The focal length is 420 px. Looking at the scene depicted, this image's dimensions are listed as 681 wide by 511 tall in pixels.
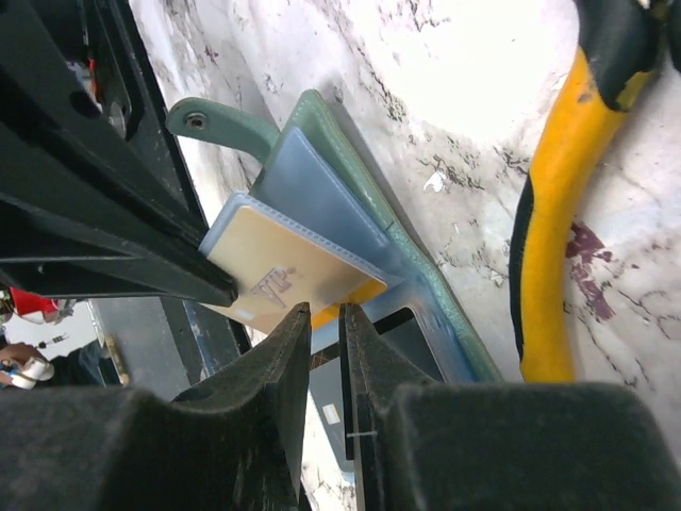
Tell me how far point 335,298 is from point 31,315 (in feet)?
3.40

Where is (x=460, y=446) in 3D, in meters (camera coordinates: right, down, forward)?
(0.009, 0.014, 0.031)

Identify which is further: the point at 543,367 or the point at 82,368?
the point at 82,368

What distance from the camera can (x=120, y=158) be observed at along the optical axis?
0.14m

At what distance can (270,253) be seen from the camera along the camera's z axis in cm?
14.2

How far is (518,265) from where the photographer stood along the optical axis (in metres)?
0.10

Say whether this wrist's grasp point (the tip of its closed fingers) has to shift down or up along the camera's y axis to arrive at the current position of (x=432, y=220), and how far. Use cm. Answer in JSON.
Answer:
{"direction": "up", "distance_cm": 3.2}

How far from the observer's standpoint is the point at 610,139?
3.47 inches

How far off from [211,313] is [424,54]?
24.1cm

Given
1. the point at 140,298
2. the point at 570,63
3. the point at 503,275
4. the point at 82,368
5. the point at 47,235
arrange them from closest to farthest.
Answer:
1. the point at 570,63
2. the point at 503,275
3. the point at 47,235
4. the point at 140,298
5. the point at 82,368

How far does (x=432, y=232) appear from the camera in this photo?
0.14 m

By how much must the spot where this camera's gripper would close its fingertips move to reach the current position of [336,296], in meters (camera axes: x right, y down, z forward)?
(0.003, -0.006, 0.005)

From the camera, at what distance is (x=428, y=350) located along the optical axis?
0.465ft

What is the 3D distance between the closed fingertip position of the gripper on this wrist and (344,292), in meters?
0.01

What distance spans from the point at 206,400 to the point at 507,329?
0.299 ft

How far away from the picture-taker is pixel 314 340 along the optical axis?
180 millimetres

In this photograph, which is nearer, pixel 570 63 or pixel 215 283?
pixel 570 63

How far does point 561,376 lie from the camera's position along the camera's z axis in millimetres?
104

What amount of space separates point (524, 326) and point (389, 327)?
55 mm

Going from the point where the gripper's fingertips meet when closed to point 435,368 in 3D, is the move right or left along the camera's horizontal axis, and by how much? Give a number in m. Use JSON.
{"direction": "right", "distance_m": 0.037}

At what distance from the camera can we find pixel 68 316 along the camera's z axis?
1004mm

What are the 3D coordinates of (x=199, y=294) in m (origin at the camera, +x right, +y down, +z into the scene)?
(-0.055, 0.014, 0.158)

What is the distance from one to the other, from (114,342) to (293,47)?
1.915 ft

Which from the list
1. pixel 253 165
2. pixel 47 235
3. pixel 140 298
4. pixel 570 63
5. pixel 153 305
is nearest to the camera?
pixel 570 63

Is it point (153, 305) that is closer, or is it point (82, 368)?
point (153, 305)

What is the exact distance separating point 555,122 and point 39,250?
0.16m

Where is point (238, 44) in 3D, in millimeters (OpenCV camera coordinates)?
(-49, -101, 195)
